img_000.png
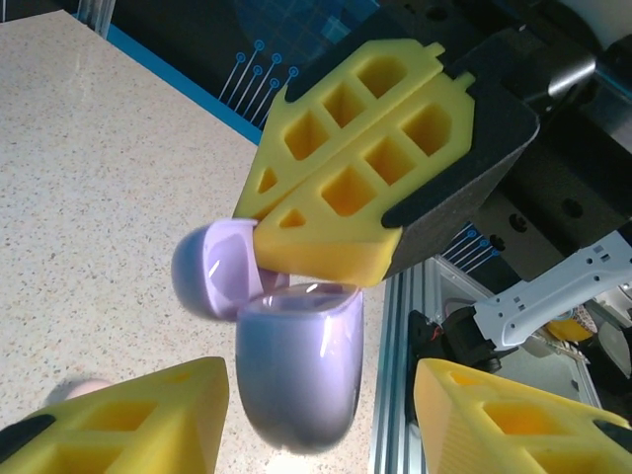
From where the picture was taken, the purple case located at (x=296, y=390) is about six centimetres away.
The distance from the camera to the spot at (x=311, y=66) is ten centimetres.
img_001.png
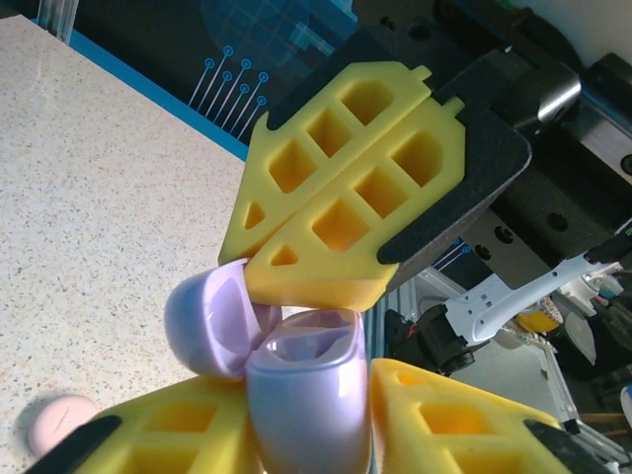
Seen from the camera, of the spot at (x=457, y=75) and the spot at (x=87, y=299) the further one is the spot at (x=87, y=299).
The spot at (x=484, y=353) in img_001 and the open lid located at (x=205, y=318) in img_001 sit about eighty-three centimetres from each other.
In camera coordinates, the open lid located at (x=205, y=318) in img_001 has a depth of seven centimetres.
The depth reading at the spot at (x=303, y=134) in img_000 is ten centimetres.
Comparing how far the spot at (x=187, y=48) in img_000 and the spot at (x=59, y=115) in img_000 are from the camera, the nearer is the spot at (x=59, y=115) in img_000.
